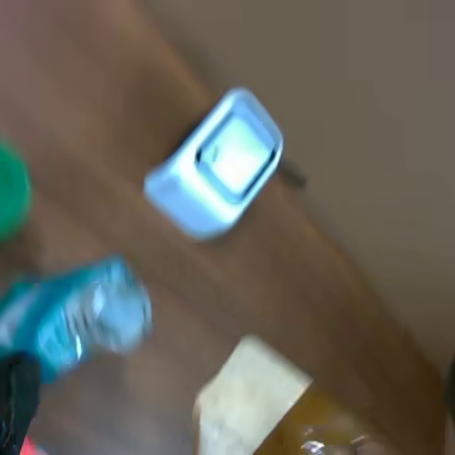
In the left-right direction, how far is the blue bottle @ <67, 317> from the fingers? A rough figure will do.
Left: 3 inches
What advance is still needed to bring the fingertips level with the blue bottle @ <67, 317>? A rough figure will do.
4 inches
